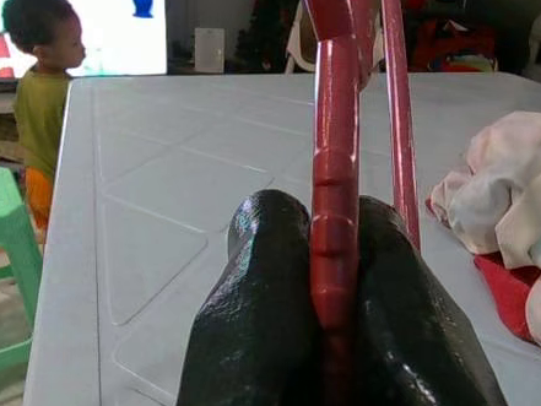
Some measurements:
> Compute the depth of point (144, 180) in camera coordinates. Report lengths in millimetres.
Close to 389 millimetres.
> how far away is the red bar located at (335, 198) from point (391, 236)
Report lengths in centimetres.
It comes to 1.2 centimetres.
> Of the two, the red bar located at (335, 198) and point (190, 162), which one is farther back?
Point (190, 162) is the more distant one.
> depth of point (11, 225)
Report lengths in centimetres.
Approximately 95.8 centimetres.
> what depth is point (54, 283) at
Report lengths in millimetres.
Around 260 millimetres.
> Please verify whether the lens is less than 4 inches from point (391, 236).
yep
